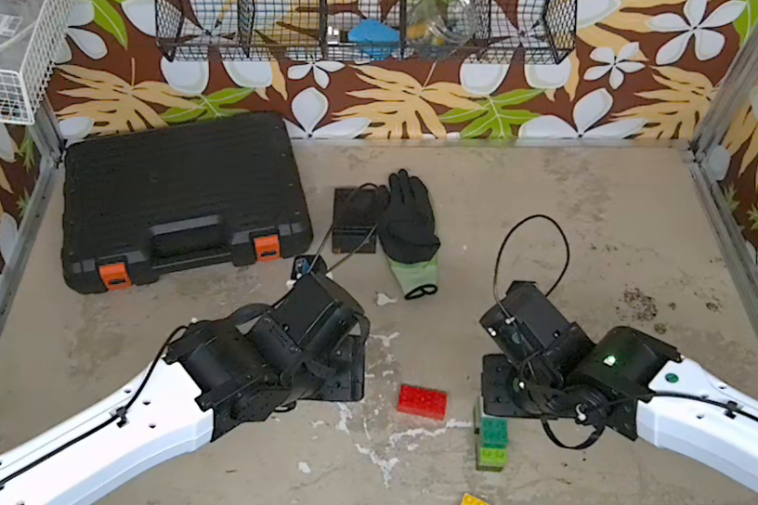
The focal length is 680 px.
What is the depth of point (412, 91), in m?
1.175
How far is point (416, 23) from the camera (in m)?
0.933
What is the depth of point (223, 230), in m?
1.024
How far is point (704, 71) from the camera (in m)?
1.147
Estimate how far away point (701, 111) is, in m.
1.213
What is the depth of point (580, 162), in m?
1.205
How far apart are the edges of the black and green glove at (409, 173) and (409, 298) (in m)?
0.234
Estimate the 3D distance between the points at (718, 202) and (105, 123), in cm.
110.9
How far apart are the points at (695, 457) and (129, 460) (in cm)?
42.8
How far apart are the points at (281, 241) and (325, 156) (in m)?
0.253
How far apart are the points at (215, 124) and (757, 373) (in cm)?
93.8
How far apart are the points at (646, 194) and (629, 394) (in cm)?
70.3
